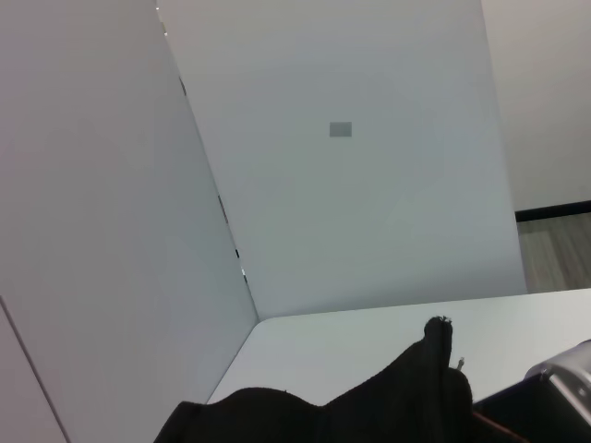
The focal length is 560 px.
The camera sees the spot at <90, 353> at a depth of 535 mm.
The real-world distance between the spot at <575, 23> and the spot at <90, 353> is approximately 1977 mm.
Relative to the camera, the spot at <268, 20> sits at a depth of 731 mm.
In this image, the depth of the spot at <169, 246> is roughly 690 mm.
